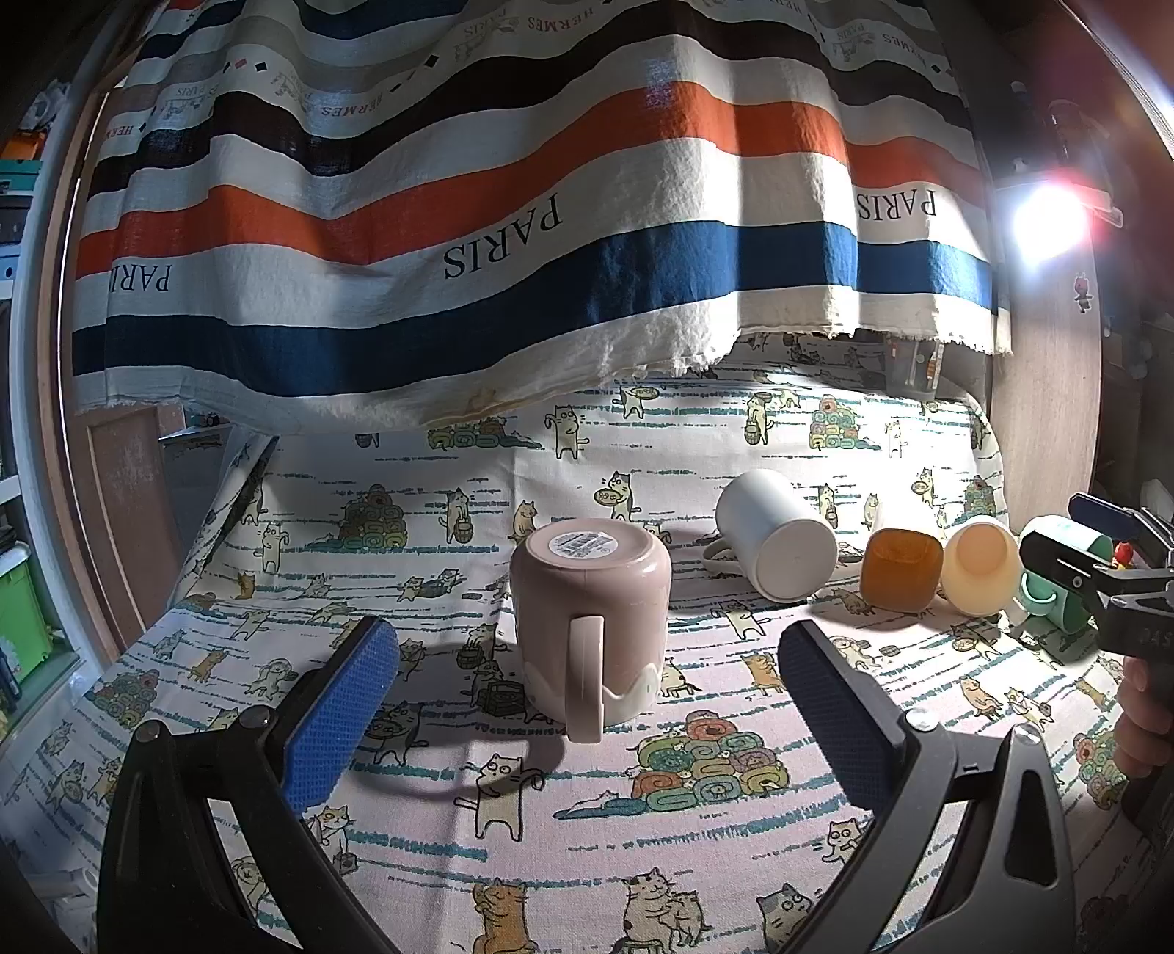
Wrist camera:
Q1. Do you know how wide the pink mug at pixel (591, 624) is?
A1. I'd put it at 75 millimeters.

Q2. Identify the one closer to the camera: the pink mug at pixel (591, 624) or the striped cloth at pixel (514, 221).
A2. The pink mug, by the look of it.

